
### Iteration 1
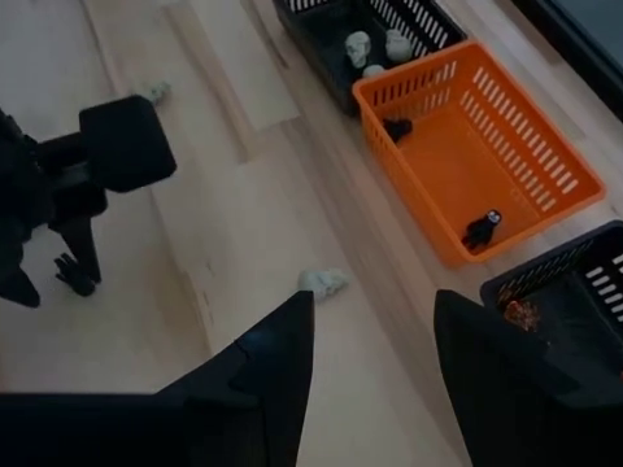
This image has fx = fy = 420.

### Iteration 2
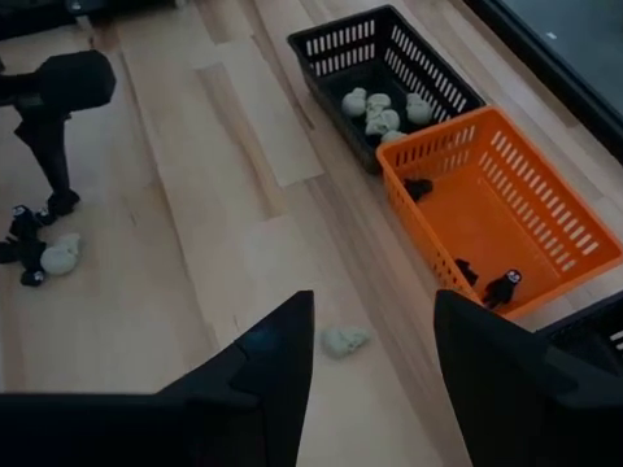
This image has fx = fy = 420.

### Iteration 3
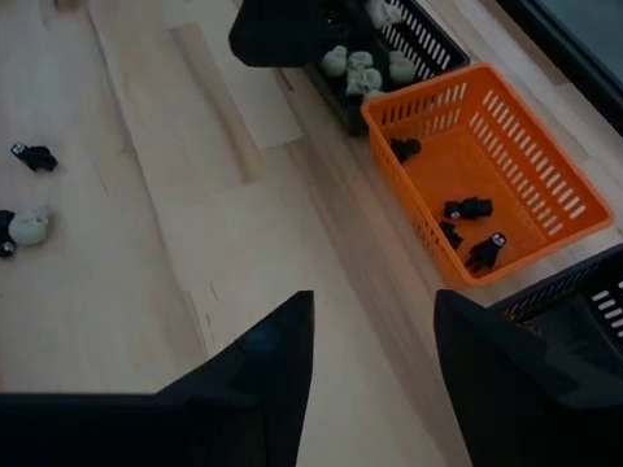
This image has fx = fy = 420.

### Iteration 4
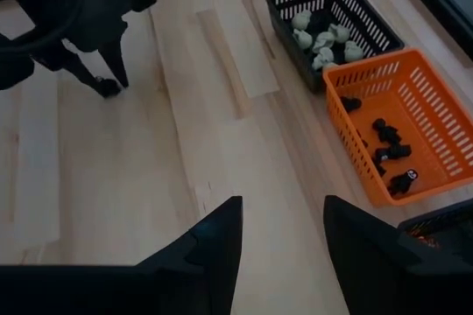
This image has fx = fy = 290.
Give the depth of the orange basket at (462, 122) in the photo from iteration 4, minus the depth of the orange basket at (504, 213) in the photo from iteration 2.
-0.084 metres
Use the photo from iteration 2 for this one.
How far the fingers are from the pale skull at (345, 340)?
About 0.200 metres
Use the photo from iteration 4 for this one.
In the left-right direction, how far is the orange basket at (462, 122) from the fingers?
Right 0.190 metres
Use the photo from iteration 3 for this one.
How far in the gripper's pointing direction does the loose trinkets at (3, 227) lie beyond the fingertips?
About 0.198 metres
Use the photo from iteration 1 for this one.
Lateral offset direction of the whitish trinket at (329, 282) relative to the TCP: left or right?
Left
